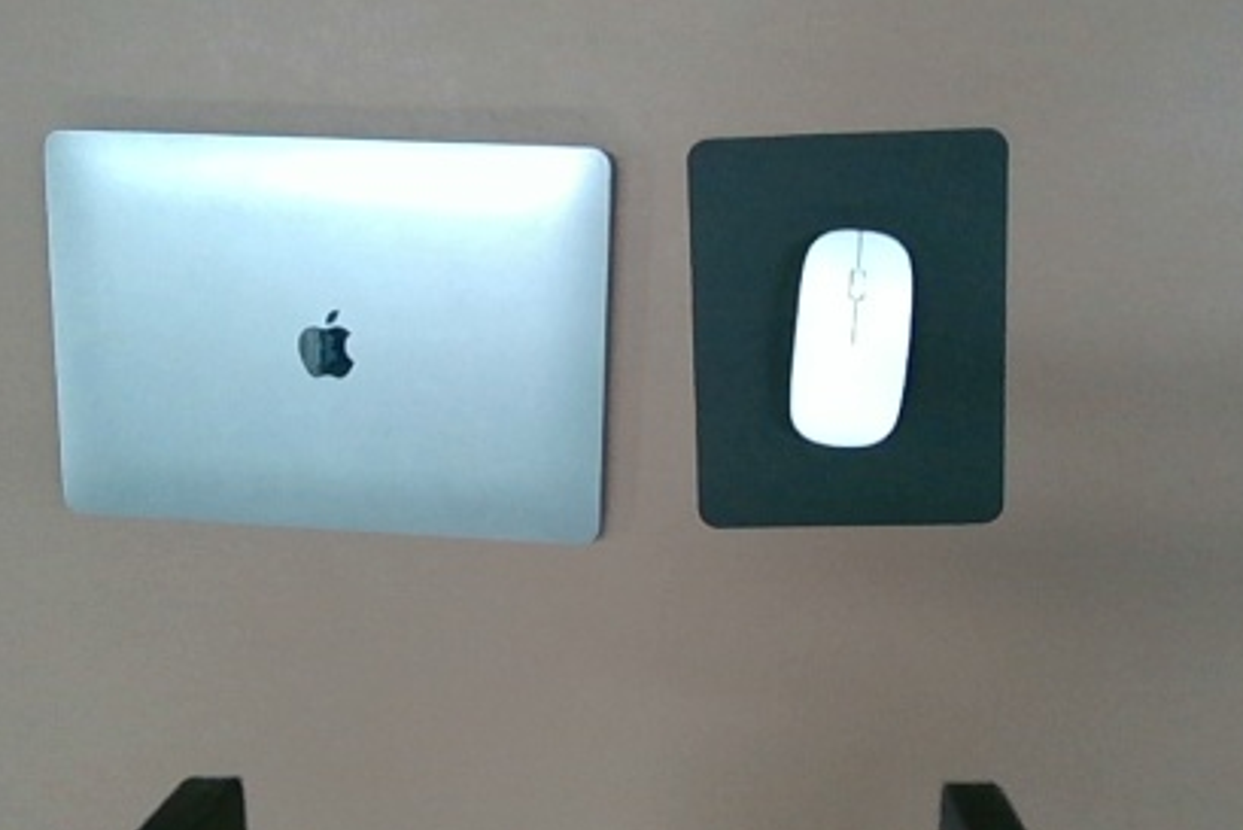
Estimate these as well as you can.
How much jaw opening does the white mouse at (x=855, y=287) require, in inches? Leave out the unit.
=> 2
What is the true length of the white mouse at (x=855, y=287), not its size in pixels, in inches? Leave out the unit.
=> 4
what is distance of the white mouse at (x=855, y=287) to the camera
(in inches) Leave out the unit.
=> 24
